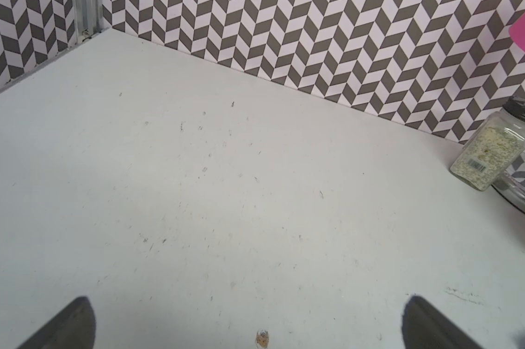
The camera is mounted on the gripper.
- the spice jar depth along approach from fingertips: 28.0 centimetres
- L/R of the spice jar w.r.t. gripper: right
